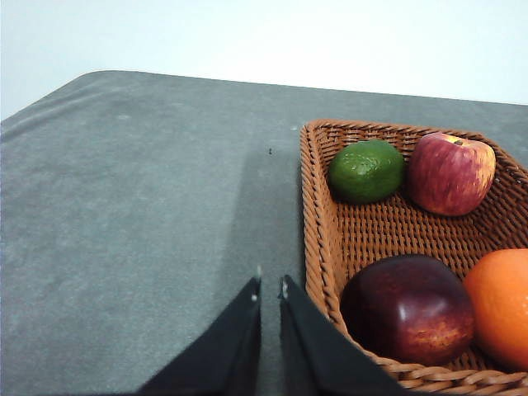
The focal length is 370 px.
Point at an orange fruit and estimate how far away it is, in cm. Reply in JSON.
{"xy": [502, 305], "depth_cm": 20.1}
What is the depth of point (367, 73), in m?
0.705
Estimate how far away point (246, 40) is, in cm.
68.3
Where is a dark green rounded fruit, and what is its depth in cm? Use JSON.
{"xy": [366, 171], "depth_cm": 33.0}
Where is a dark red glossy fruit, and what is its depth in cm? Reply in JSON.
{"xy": [407, 307], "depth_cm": 18.8}
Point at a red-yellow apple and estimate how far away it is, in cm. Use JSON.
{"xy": [449, 172], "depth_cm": 31.8}
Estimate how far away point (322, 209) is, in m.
0.256
